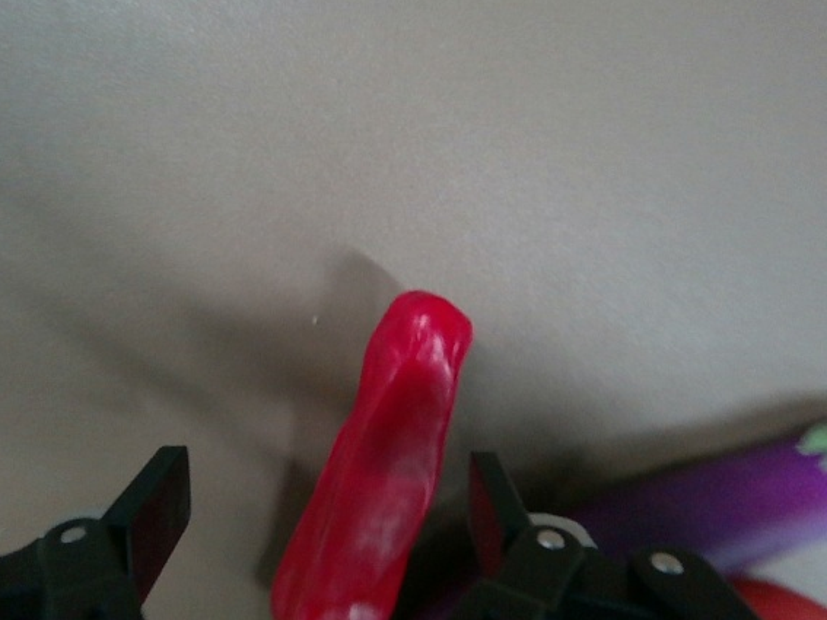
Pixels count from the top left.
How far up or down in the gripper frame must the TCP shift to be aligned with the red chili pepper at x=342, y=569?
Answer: 1.0 in down.
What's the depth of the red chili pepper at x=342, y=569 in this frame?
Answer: 6.6 in.
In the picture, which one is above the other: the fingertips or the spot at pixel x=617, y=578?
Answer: The fingertips.
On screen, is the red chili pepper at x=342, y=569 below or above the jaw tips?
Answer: Below.
